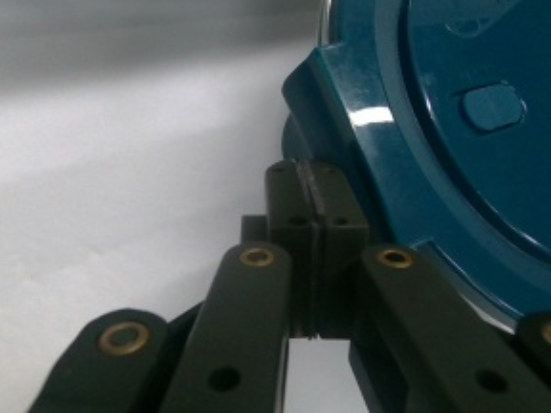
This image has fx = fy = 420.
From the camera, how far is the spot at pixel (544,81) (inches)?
4.4 in.

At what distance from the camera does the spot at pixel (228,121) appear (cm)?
15.9 cm.

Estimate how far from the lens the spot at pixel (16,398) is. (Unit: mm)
110 mm.

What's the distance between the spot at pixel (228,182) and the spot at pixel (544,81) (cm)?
10.1 cm.

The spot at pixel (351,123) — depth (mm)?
88 mm.

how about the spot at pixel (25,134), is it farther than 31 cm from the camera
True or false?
False.

